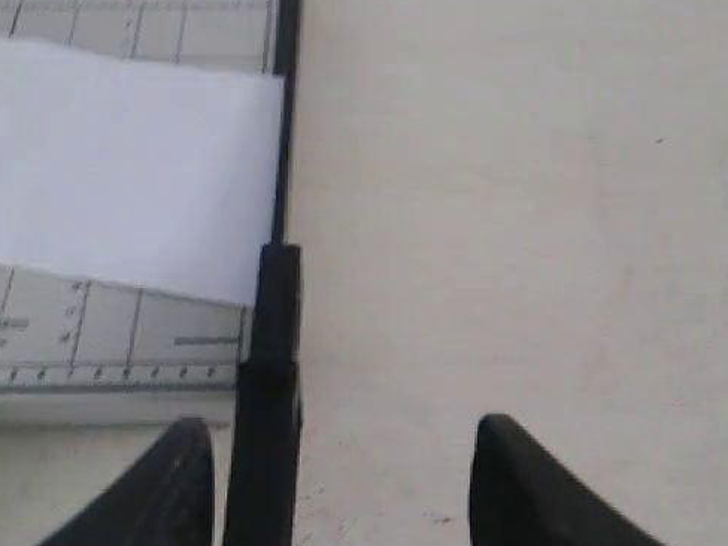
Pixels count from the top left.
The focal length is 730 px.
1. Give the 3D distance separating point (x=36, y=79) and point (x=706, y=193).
11.8 in or so.
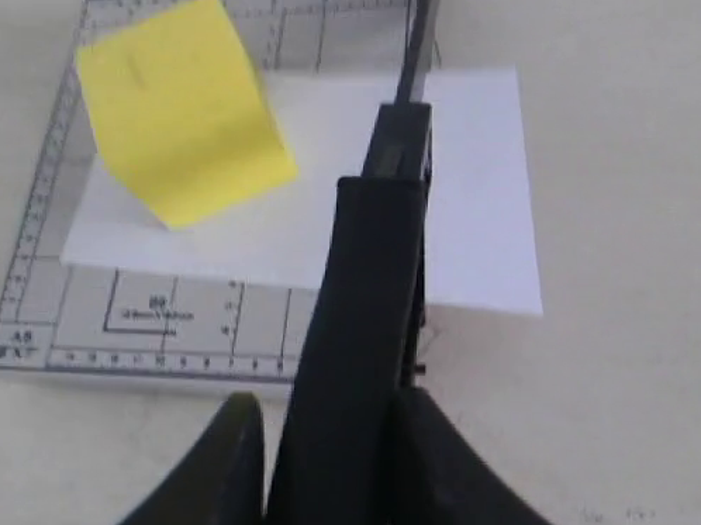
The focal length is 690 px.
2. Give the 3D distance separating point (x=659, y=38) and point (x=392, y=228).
9.7 in or so.
